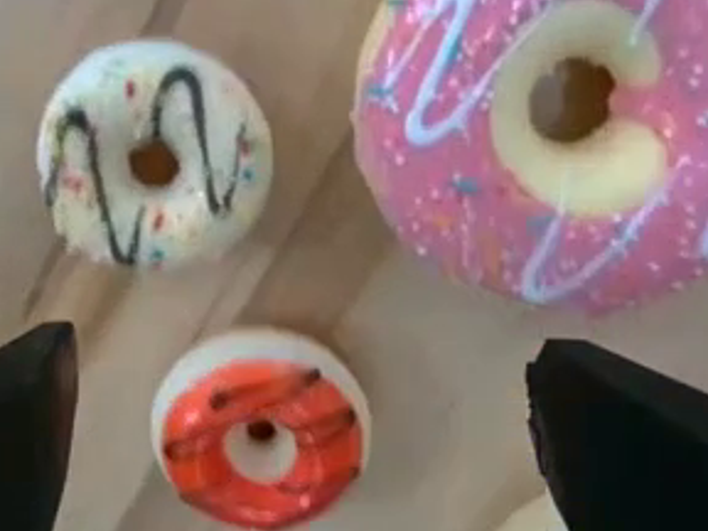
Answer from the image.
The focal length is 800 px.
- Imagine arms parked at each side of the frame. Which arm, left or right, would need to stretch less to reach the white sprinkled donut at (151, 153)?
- left
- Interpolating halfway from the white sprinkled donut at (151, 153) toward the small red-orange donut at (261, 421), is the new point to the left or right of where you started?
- right
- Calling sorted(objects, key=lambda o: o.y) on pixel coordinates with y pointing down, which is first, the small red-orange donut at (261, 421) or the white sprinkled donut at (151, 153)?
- the white sprinkled donut
